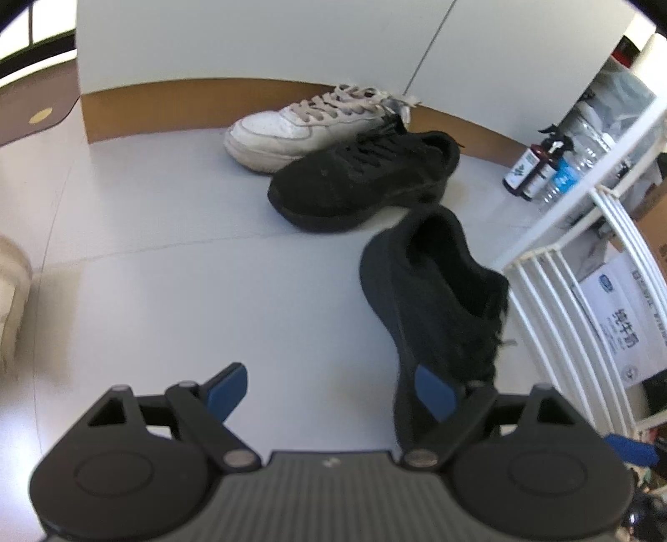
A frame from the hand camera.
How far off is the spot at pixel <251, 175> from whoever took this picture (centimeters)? Estimated at 36.5 cm.
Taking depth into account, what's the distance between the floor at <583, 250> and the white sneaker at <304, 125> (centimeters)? About 77.3 cm apart.
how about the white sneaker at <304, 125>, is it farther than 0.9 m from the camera No.
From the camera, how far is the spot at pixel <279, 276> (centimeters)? Roughly 30.5 cm from the viewpoint.
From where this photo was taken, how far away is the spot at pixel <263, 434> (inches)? Its depth is about 8.9 in.
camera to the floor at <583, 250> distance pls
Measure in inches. 24.8 in or so.
